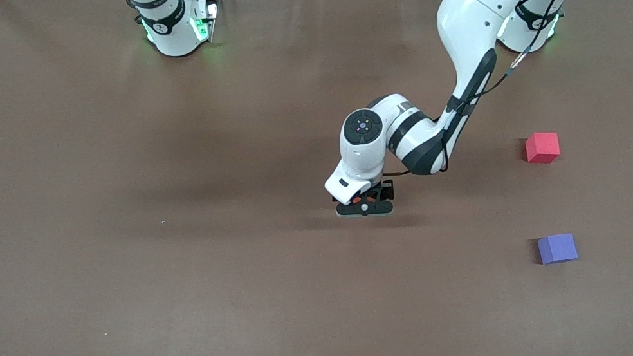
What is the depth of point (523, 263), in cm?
105.7
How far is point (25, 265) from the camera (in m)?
1.075
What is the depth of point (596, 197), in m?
1.115
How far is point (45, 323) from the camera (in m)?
1.022
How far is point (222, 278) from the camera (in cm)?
105.7
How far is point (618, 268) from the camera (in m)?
1.049
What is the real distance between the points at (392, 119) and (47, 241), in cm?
95.3
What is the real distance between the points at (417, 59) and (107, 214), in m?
0.974
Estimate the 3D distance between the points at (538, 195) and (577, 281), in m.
0.232
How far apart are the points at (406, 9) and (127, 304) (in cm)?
115.2
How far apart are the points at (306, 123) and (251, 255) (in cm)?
39.6
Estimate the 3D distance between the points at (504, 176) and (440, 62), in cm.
39.7
